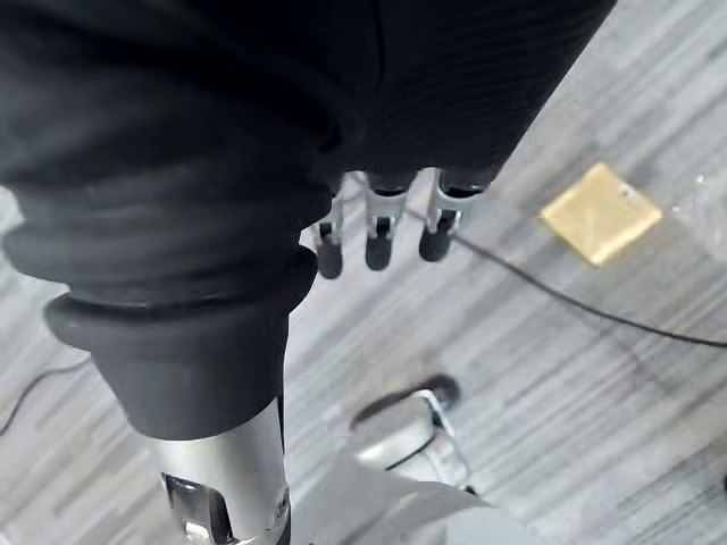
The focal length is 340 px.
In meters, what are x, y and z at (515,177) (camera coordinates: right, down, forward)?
(0.246, -0.167, 0.527)

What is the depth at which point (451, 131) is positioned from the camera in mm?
77

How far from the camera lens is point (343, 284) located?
58.1 centimetres

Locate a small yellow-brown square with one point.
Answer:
[599,212]

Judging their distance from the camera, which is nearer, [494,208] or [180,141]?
[180,141]

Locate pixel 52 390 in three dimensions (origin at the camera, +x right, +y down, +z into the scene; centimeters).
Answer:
(-63.3, 21.7, 71.0)

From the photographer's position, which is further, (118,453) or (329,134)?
(118,453)

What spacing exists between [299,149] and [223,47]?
0.017m

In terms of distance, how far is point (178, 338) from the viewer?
54 mm

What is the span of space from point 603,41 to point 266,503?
70.7cm

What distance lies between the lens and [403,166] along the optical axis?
0.293 feet

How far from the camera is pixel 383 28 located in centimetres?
4.8

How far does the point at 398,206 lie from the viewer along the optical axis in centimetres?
15.0

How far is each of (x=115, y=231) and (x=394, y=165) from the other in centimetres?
6.4

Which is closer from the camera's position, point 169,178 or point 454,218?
point 169,178

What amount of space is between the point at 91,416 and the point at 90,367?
0.314 feet

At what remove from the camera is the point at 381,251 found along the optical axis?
183mm

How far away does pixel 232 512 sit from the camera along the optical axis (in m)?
0.074
